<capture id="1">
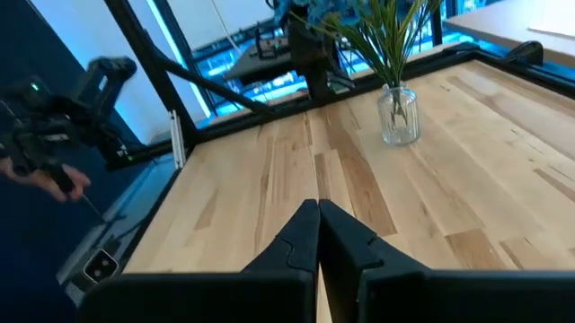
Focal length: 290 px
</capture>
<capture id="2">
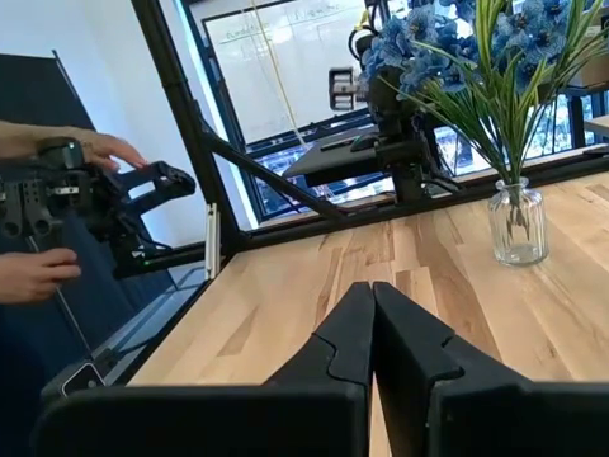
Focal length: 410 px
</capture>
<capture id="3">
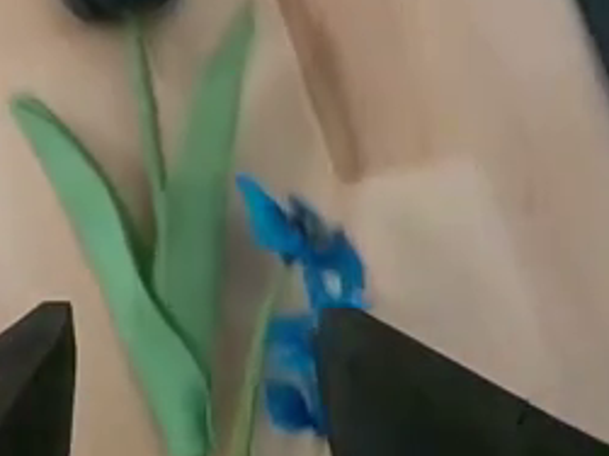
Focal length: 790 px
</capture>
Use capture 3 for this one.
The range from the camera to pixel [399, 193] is twenty-two centimetres.
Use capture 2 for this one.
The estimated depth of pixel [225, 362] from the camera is forty-seven centimetres.
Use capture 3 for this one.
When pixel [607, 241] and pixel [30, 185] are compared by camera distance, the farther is pixel [607, 241].
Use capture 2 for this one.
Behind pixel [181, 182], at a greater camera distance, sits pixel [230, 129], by two hundred thirty-nine centimetres.
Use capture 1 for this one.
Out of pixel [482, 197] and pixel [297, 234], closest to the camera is pixel [297, 234].
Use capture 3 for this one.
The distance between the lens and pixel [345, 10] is twenty-three centimetres.
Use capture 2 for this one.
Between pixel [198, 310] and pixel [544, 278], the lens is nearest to pixel [544, 278].
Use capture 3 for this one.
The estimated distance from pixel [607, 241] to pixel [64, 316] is nineteen centimetres.
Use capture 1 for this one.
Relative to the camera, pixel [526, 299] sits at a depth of four centimetres.
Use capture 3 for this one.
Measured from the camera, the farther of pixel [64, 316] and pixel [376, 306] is pixel [376, 306].
